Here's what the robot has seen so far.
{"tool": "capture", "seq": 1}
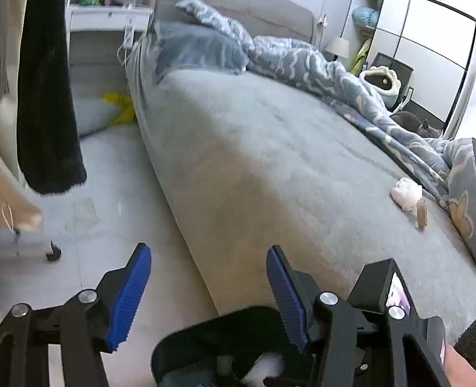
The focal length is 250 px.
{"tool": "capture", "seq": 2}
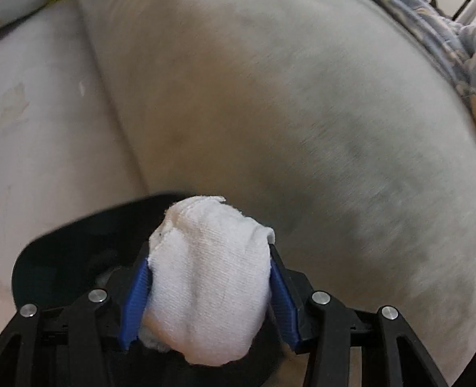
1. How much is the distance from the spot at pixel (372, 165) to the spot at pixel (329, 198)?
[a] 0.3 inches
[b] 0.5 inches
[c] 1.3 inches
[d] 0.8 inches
c
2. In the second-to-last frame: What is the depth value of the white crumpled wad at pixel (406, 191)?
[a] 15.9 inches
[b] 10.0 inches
a
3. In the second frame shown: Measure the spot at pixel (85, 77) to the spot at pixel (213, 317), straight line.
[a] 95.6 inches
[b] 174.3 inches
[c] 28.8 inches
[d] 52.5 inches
c
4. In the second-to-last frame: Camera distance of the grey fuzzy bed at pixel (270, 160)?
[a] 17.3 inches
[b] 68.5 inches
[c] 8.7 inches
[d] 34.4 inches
a
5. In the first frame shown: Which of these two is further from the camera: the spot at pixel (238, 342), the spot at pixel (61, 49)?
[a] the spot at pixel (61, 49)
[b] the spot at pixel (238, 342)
b
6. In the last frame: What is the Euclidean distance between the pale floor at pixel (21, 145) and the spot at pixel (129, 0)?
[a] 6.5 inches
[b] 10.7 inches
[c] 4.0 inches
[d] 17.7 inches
d
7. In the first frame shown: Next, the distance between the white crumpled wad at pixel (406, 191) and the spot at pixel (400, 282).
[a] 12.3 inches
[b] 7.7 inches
a
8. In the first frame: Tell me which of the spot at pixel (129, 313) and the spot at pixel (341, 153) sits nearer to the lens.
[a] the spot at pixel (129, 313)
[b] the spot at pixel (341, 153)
a
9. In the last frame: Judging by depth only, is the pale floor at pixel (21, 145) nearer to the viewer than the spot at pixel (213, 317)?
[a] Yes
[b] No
b
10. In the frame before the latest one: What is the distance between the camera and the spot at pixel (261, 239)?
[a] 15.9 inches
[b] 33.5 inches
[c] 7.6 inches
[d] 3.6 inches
a
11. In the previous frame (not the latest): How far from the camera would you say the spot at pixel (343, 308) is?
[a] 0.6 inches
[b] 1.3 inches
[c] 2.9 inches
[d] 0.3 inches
c
